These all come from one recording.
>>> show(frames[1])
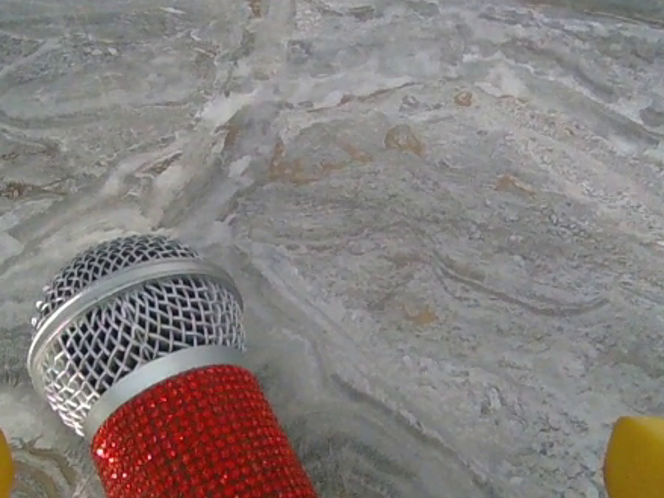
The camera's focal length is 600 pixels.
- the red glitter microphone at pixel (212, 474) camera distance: 11.1 centimetres.
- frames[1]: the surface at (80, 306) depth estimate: 12.7 centimetres.
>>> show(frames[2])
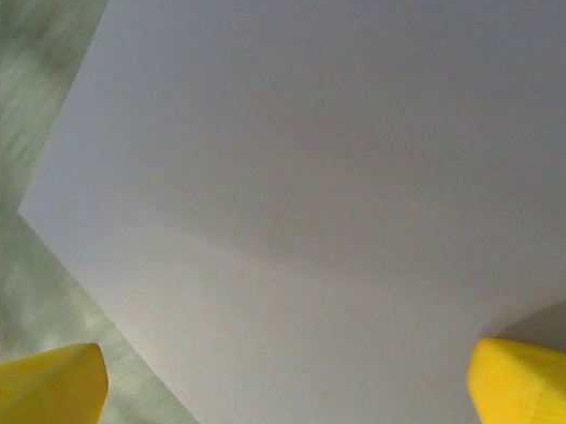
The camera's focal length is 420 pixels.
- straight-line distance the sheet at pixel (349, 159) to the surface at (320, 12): 3.2 centimetres.
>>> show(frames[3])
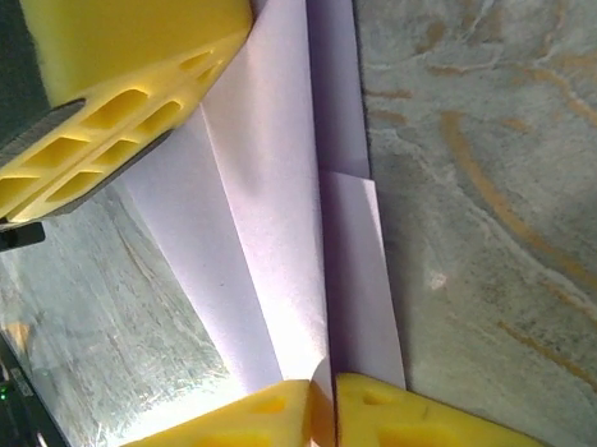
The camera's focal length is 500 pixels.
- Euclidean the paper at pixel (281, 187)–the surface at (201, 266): 4.5 centimetres.
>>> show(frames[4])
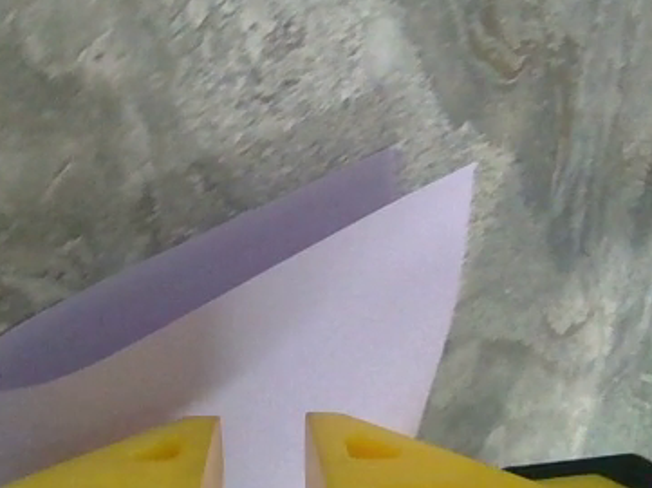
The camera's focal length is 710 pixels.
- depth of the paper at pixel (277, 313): 12.9 centimetres.
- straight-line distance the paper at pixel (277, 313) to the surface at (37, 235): 5.1 centimetres.
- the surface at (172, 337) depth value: 11.0 centimetres.
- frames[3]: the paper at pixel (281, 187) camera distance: 9.5 centimetres.
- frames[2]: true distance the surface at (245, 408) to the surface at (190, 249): 5.2 centimetres.
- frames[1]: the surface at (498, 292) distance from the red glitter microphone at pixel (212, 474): 10.7 centimetres.
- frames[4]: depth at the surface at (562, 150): 21.7 centimetres.
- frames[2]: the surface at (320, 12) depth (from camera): 8.8 centimetres.
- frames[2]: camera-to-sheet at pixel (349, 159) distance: 9.4 centimetres.
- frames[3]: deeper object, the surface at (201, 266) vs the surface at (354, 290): The surface at (201, 266).
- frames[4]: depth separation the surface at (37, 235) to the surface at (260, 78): 2.5 centimetres.
